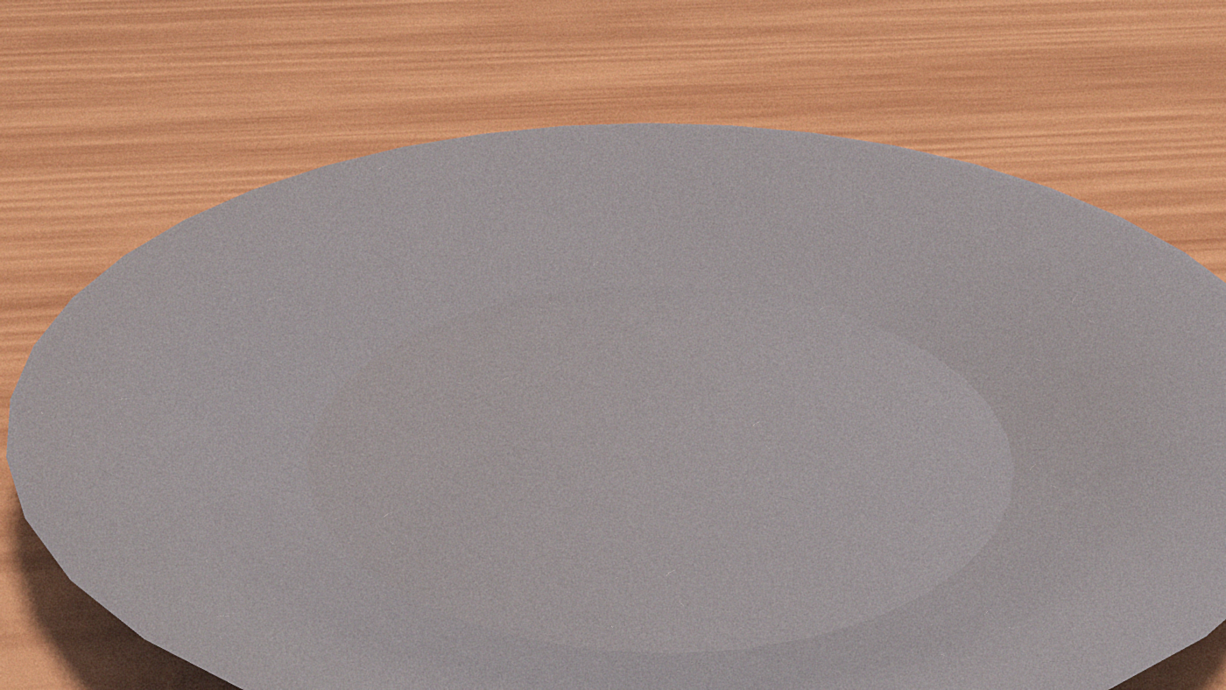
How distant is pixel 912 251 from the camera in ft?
1.23

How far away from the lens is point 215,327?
1.110 ft

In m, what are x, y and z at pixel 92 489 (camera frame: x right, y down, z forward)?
(-0.082, 0.023, 0.277)

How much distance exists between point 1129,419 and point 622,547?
3.73 inches

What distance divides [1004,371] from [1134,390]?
28 millimetres

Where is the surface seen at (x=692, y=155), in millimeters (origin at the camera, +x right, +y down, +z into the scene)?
(18, -43, 402)

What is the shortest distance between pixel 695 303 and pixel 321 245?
0.08 meters

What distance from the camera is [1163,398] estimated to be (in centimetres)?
31.2

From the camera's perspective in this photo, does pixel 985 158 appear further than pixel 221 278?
Yes

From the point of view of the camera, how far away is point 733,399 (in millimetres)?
333

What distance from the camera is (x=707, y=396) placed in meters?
0.33

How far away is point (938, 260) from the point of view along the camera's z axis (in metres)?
0.37

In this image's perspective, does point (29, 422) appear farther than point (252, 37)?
No

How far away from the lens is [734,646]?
0.27 metres

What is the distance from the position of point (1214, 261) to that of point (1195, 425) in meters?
0.11

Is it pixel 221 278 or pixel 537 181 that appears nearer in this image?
pixel 221 278

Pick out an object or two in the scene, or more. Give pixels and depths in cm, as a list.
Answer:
- plate (642, 424): 32.5 cm

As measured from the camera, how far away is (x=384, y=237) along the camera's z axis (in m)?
0.38
